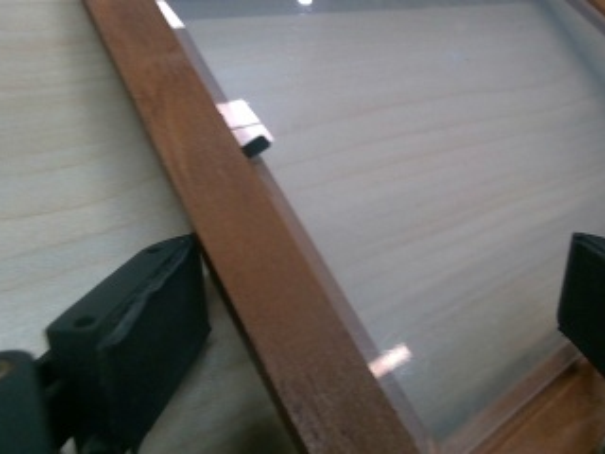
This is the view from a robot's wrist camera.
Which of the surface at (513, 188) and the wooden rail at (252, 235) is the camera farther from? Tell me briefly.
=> The surface at (513, 188) is further away.
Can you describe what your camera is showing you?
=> Two dark gripper fingers are on either side of the brown wooden edge of a frame holding a clear, shiny panel, with pale wood grain visible beneath it.
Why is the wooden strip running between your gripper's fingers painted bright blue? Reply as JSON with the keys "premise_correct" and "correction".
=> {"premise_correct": false, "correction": "The wooden strip is brown, not bright blue."}
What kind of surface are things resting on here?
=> A pale surface with wood grain
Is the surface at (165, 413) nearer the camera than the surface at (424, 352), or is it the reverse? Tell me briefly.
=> That's the surface at (165, 413).
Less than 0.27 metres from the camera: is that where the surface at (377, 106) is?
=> yes
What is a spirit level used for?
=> Checking whether a surface is level or plumb
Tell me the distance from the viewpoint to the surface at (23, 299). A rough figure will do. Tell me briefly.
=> Estimated at 0.10 metres.
